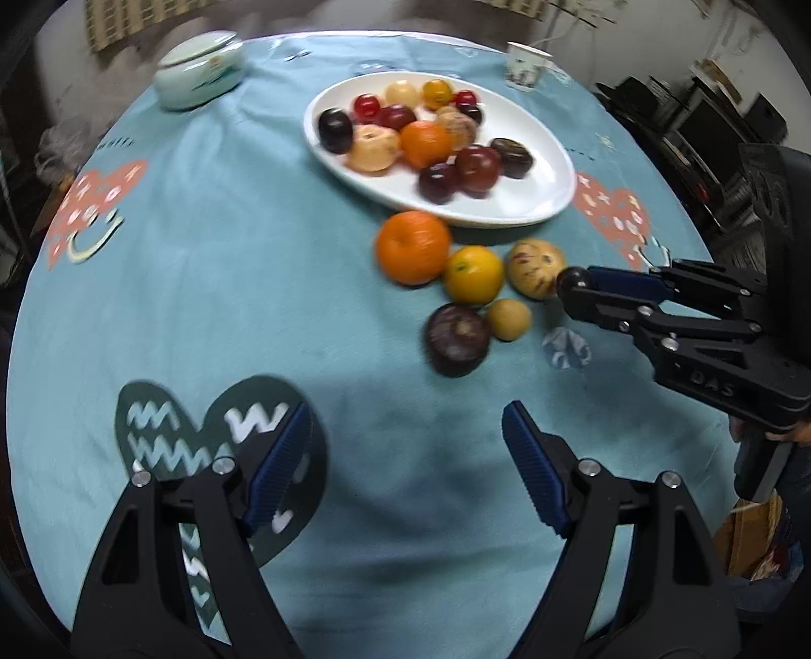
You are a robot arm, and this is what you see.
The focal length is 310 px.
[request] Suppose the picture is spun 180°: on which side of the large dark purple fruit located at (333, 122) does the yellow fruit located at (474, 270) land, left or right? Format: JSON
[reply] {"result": "left"}
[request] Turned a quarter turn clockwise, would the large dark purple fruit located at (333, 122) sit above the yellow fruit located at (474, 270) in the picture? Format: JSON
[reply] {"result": "yes"}
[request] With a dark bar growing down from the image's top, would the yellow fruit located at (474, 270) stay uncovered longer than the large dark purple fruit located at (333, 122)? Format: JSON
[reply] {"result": "yes"}
